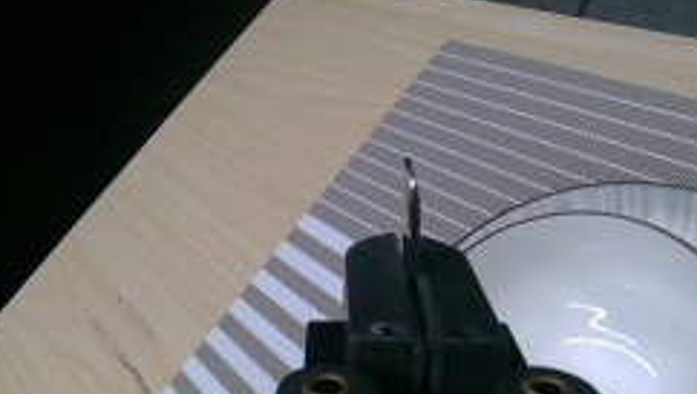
Input: Determine whether the white bowl located at (x=606, y=326) is located at a distance greater than 11 cm from the camera. (yes/no)
Output: Yes.
Input: Find the depth of the striped grey-and-white placemat located at (x=591, y=122). Measure in centimeters. Round it. Leave out the unit.
Output: 34
Input: The striped grey-and-white placemat located at (x=591, y=122) from the white bowl located at (x=606, y=326), distance? Measure in centimeters. Round it. Leave out the unit.
Output: 14
Input: In this picture, how far from the camera is the spot at pixel (x=678, y=222)? Measure in centimeters. Round it. Leave out the unit.
Output: 26
